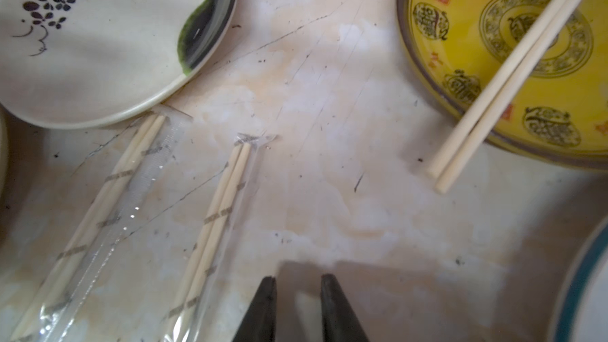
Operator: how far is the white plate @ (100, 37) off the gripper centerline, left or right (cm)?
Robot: Left by 13 cm.
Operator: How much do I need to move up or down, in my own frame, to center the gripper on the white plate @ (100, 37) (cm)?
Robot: Up by 9 cm.
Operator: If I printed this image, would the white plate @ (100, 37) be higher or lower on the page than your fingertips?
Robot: Higher.
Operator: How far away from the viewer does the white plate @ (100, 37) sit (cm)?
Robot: About 15 cm.
